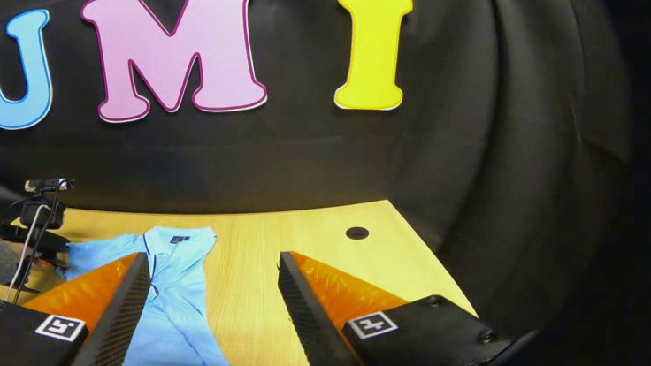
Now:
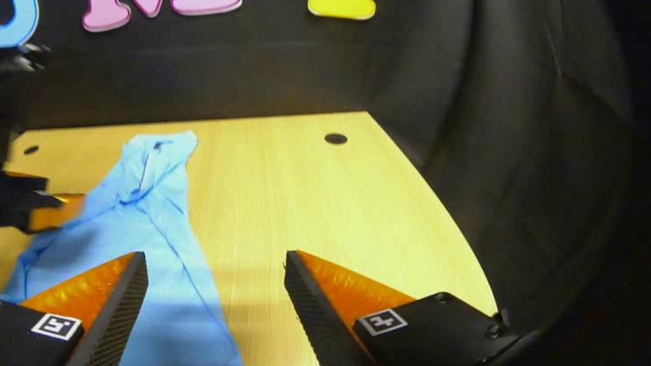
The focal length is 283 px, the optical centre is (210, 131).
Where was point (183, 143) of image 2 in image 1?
[201, 240]
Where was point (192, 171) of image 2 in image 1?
[210, 271]
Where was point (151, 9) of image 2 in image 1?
[171, 104]
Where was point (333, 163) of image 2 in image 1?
[354, 257]
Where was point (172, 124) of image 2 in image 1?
[190, 217]
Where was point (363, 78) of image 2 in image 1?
[385, 167]
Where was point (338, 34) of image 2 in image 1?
[363, 127]
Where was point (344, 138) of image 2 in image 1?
[366, 232]
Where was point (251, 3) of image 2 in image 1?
[276, 98]
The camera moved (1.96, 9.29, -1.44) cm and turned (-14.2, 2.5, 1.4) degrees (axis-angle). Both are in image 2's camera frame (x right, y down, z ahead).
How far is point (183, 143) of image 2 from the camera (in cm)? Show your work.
Same point in image 1: (201, 240)
Lens distortion: too large to triangulate
Depth by eye ~ 63.8 cm
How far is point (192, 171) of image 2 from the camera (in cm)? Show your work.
Same point in image 1: (210, 271)
Lens distortion: too large to triangulate
Depth by eye ~ 53.7 cm
